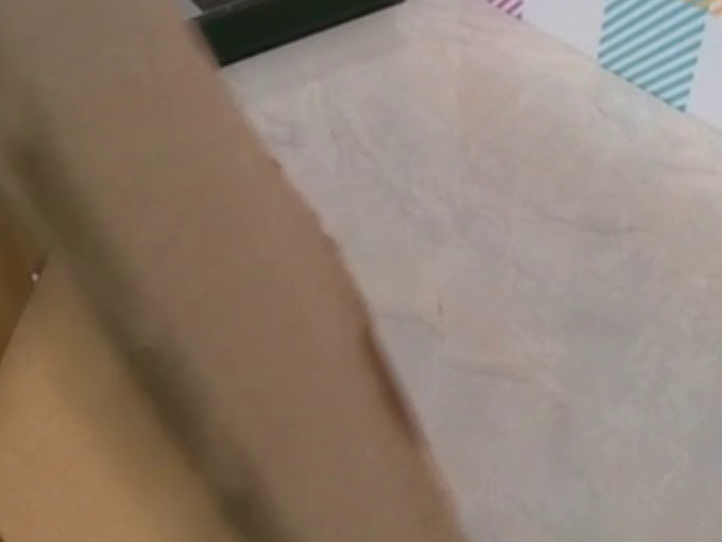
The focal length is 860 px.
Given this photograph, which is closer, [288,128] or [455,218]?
[455,218]

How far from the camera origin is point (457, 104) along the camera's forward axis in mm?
648

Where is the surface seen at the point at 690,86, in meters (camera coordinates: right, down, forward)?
(0.230, -0.128, 0.604)

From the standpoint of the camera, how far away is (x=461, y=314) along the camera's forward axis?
0.50m

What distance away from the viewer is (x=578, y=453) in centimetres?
42.6

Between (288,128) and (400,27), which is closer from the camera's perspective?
(288,128)

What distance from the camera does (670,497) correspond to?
1.328ft

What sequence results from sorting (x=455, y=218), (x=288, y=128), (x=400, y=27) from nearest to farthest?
1. (x=455, y=218)
2. (x=288, y=128)
3. (x=400, y=27)

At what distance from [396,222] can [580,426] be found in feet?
0.62

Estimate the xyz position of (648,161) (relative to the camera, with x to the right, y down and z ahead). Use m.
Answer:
(0.194, -0.074, 0.583)

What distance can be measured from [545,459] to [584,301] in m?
0.11

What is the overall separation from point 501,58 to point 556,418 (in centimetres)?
34.7

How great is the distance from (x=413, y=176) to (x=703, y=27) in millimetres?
215

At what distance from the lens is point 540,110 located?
0.64m

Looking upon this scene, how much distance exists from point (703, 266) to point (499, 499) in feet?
0.67

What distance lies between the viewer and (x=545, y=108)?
0.64 meters

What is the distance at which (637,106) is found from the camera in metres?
0.63

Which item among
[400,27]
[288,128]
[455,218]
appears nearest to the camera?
[455,218]

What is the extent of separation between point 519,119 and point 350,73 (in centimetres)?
14.6

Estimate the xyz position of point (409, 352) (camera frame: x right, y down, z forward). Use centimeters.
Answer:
(2.7, 4.6, 48.2)

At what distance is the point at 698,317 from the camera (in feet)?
1.58

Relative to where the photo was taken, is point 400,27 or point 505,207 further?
point 400,27

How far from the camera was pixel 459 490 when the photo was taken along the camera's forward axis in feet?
1.37
